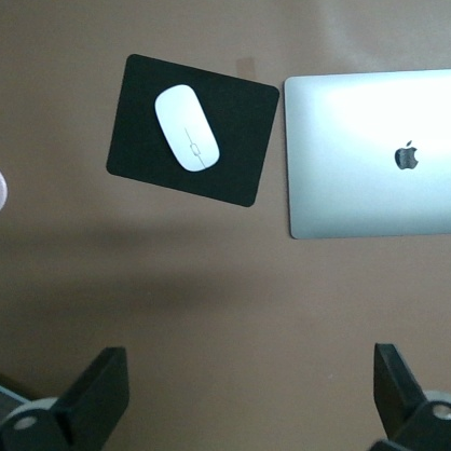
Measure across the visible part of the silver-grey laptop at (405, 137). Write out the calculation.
Actual size ≈ 21.0 cm
Opposite edges: (403, 71), (410, 234)
Size in pixels = √((410 - 403)² + (234 - 71)²) = 163 px
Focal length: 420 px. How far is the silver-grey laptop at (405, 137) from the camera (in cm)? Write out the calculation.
Depth = focal length · actual size / size in pixels = 420 · 21.0 / 163 = 54.1 cm
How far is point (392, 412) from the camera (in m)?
0.124
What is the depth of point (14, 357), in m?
0.600
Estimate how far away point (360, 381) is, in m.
0.583
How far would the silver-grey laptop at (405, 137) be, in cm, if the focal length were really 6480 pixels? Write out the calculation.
Depth = focal length · actual size / size in pixels = 6480 · 21.0 / 163 = 834.8 cm
